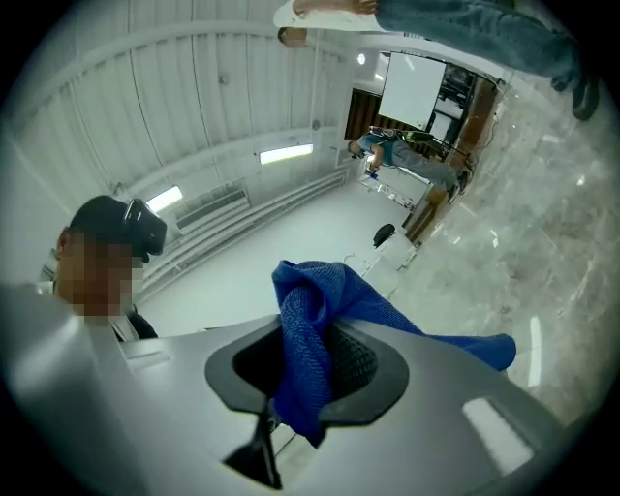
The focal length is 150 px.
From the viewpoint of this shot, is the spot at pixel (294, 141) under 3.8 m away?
yes

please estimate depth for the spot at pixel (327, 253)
around 2.67 m

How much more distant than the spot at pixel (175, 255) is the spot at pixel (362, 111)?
around 0.94 m

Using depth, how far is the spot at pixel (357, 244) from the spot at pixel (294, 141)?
around 2.41 m

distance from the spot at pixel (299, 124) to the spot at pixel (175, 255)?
around 3.18 m

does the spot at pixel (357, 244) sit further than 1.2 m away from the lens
yes

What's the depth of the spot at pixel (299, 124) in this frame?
around 2.37 m

